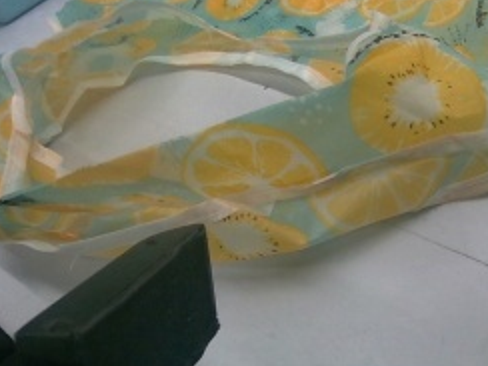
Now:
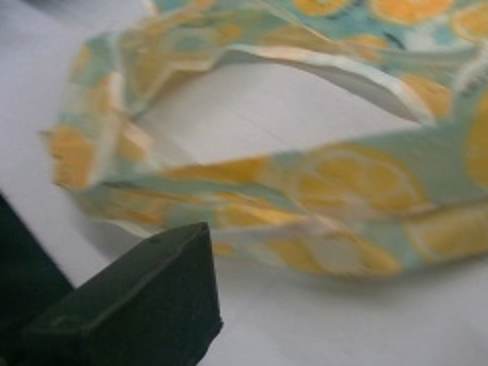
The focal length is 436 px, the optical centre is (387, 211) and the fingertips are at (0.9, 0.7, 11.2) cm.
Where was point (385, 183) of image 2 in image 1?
[280, 158]
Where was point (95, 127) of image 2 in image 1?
out of view
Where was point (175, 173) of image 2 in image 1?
[68, 177]
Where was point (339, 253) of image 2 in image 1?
[244, 235]
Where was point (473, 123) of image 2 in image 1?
[355, 85]
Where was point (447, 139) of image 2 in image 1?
[331, 104]
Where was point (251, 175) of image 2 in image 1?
[146, 169]
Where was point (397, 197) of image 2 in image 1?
[294, 170]
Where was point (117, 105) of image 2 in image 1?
[20, 127]
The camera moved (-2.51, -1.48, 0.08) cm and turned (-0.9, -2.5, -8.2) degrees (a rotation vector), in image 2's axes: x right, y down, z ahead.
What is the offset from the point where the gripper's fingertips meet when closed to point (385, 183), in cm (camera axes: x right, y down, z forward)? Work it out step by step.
Match in image 1: (280, 158)
Lens distortion: small
Corrected for the turn = (280, 158) rotated by (0.9, 2.5, 8.2) degrees = (309, 138)
Disparity in x = 309 − 385 = -76 px
Pixels from centre = 309 − 387 = -78 px
Depth = (focal length × move right − pixels from centre × move ahead) ÷ disparity = (436 × (-2.51) − (-78) × 0.08) ÷ (-76) = (-1094.36 − (-6.24)) ÷ (-76) = -1088.12 ÷ (-76) = 14.3 cm
Right of the camera = (x − centre x) × depth ÷ focal length = (385 − 387) × 14.3 ÷ 436 = -0.1 cm
Down from the camera = (y − centre y) × depth ÷ focal length = (183 − 211) × 14.3 ÷ 436 = -0.9 cm
Offset = (right, down, depth) − fingertips = (-0.1, -0.9, 14.3) − (0.9, 0.7, 11.2) = (-1.0, -1.6, 3.1) cm
Is that point where the fingertips would close? no
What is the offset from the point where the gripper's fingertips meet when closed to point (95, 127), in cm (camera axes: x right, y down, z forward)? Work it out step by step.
Match in image 1: out of view, so can't triangulate
Depth by eye ≈ 20.2 cm
Right of the camera ≈ -13.7 cm
Down from the camera ≈ -3.9 cm
Offset = (right, down, depth) − fingertips = (-13.7, -3.9, 20.2) − (0.9, 0.7, 11.2) = (-14.6, -4.6, 9.0) cm
Is that point where the fingertips would close? no
